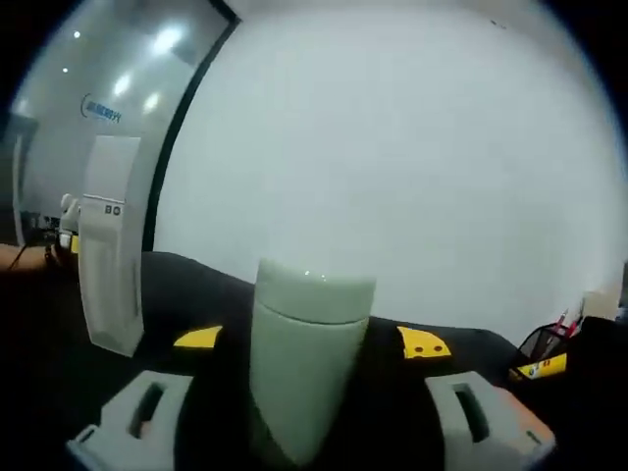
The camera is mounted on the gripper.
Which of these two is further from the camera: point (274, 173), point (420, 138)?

point (274, 173)

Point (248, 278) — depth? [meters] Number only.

0.614

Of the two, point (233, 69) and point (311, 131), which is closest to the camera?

point (311, 131)

